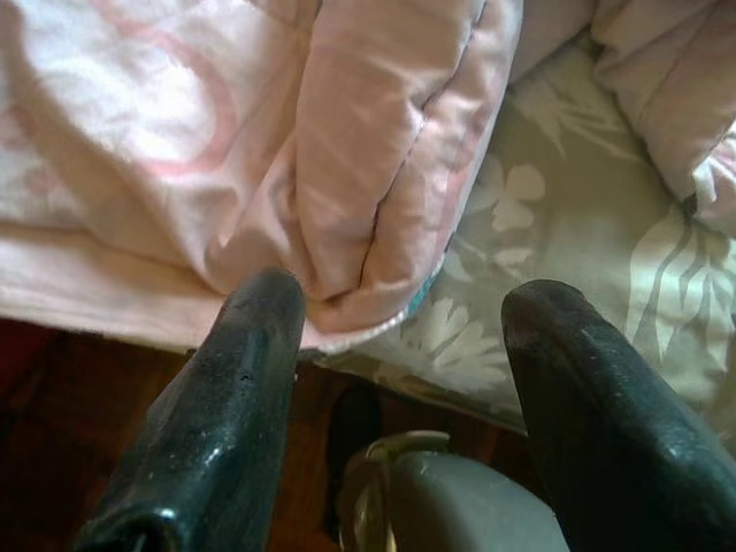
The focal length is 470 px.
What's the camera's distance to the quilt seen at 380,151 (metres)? ~0.190 m
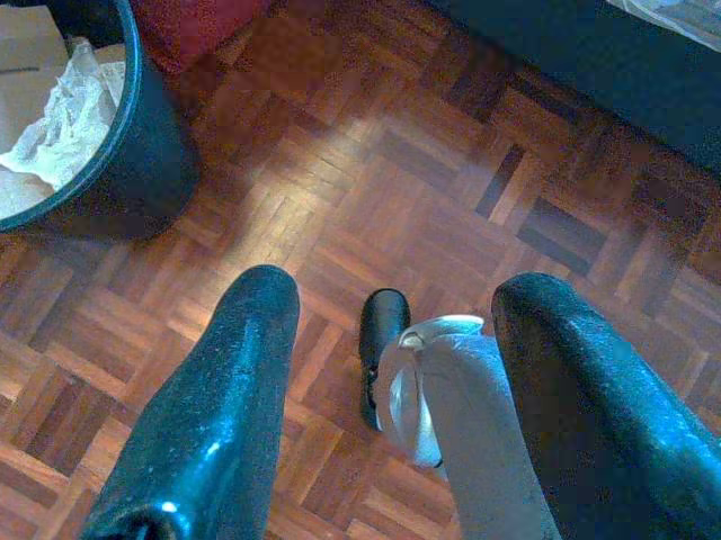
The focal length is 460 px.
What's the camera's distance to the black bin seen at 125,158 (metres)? ~0.400 m
